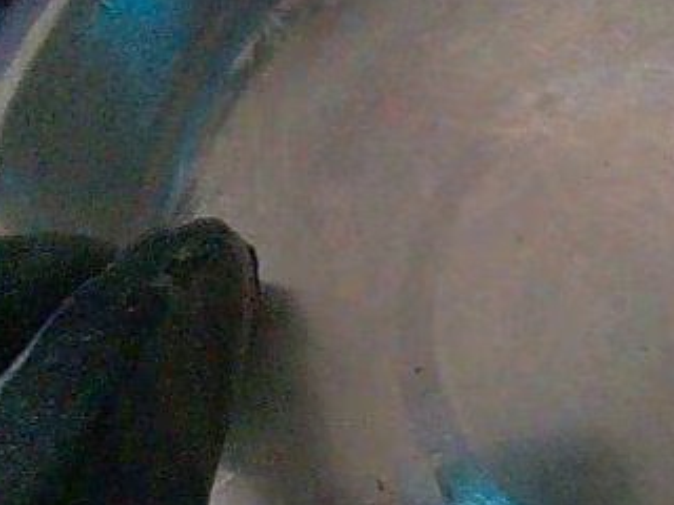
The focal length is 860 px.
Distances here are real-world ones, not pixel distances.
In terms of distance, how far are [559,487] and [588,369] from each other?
0.56 inches

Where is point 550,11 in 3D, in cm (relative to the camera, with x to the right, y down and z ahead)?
(3.0, -3.4, 11.7)

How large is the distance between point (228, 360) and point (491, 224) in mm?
39

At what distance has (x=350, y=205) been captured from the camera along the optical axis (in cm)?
11.2

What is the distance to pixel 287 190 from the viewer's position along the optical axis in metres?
0.11

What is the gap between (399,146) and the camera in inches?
4.47

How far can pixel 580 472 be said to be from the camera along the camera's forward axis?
9.7 cm

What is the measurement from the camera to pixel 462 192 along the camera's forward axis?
11.0 cm

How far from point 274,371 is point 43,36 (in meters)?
0.05

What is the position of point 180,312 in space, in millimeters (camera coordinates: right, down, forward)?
(-14, 5, 80)

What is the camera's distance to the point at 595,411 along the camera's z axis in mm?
99

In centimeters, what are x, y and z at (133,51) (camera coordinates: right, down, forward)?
(-2.4, -2.4, 10.6)

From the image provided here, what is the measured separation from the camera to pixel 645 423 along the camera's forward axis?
98 millimetres

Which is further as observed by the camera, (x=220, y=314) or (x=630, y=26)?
(x=630, y=26)

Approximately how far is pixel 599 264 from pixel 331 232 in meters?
0.03

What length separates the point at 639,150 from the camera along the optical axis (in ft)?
0.36

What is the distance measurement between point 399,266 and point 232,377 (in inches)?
1.08

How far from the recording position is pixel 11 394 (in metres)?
0.07

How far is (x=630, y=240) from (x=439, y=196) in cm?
2.5

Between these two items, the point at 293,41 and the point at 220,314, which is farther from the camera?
the point at 293,41
